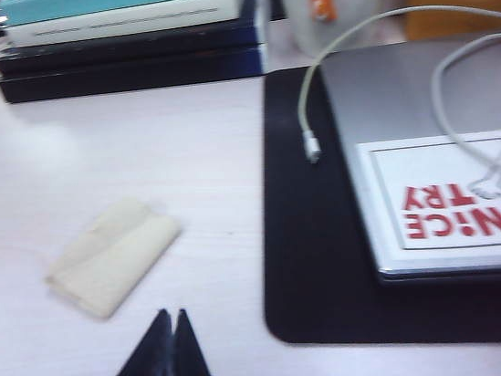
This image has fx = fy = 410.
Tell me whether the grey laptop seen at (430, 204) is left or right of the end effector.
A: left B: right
B
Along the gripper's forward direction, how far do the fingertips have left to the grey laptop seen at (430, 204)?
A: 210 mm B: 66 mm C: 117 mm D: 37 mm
C
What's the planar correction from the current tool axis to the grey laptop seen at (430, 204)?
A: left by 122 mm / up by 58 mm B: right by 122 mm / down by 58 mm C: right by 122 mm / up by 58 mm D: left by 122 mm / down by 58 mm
B
